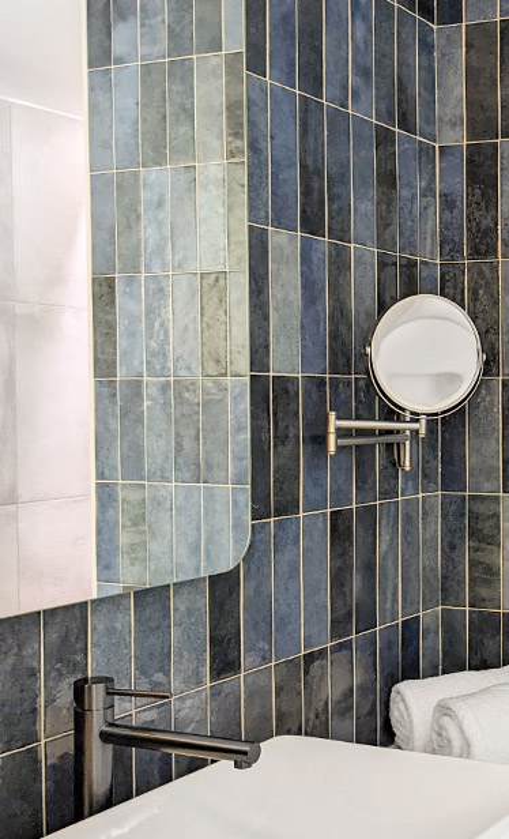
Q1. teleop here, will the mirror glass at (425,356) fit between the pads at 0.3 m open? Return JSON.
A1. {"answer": true}

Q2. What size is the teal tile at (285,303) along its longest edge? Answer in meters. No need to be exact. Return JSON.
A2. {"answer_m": 0.2}

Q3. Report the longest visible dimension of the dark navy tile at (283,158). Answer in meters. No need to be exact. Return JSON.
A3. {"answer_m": 0.2}

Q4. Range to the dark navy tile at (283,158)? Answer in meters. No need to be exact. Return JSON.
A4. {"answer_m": 2.3}

